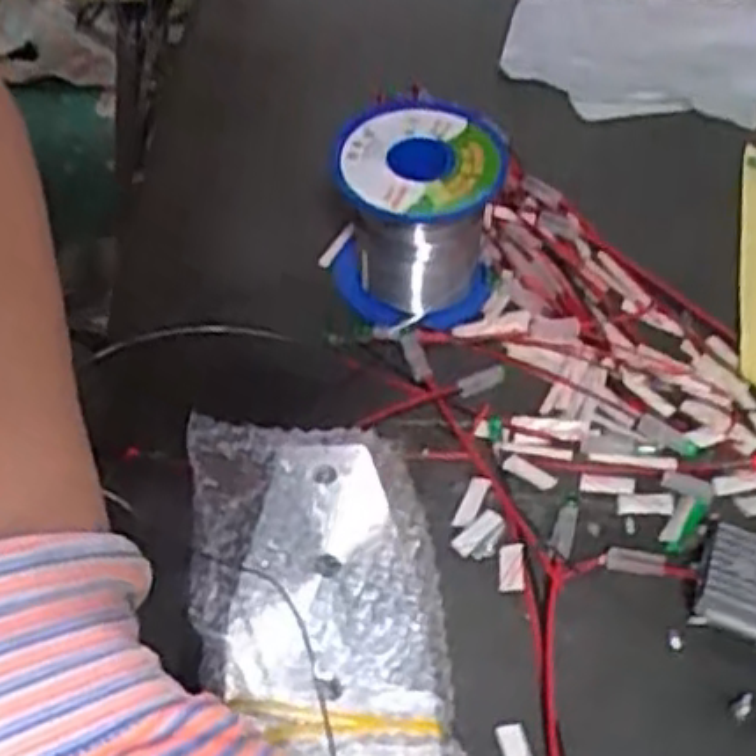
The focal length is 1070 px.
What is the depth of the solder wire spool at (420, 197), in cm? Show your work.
Edge pixels: (422, 97), (422, 324)
True span ≈ 9.1 cm
Apparent span = 324 - 97 = 227 px
Depth = focal length * true span / apparent span = 1070 * 9.1 / 227 = 42.9 cm
